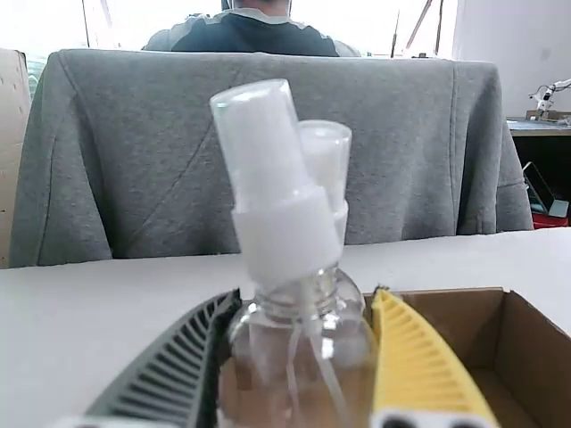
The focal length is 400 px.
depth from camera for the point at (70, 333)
approximately 31.2 cm
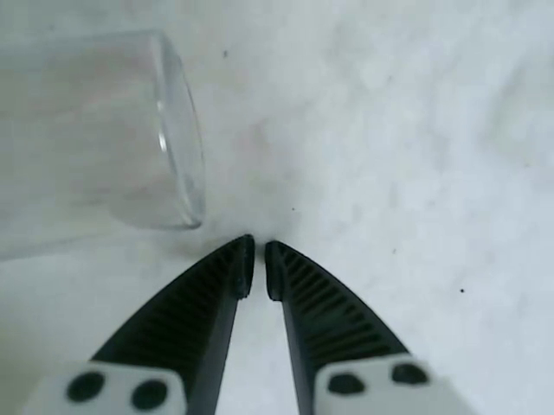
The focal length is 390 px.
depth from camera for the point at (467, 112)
approximately 14.1 cm
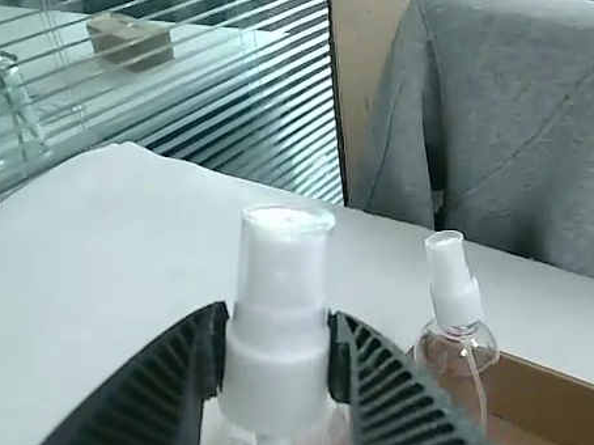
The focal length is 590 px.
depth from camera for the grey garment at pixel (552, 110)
approximately 47.5 cm
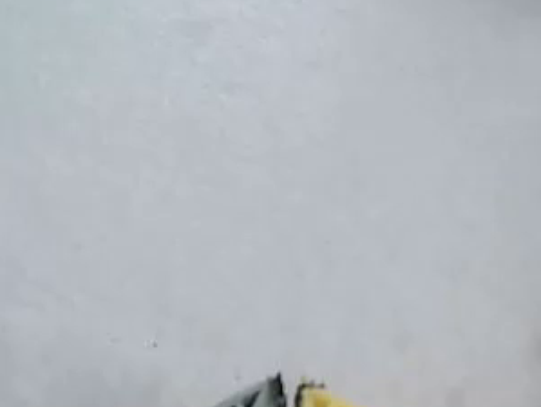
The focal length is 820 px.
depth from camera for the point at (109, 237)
approximately 27.9 cm
